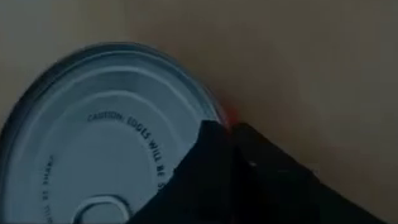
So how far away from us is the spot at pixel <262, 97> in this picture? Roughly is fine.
13 cm from the camera.
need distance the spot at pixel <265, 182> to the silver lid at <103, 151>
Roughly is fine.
Roughly 7 cm.
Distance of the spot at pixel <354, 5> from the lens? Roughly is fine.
It's 12 cm away.
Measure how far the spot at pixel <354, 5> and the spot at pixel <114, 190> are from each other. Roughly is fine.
Around 9 cm, point to point.
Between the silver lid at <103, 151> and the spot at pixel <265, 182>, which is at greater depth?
The more distant is the silver lid at <103, 151>.
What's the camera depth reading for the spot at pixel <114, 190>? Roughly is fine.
About 12 cm.
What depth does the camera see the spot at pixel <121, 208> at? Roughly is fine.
Maybe 12 cm.
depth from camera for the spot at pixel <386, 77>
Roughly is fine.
Roughly 12 cm.
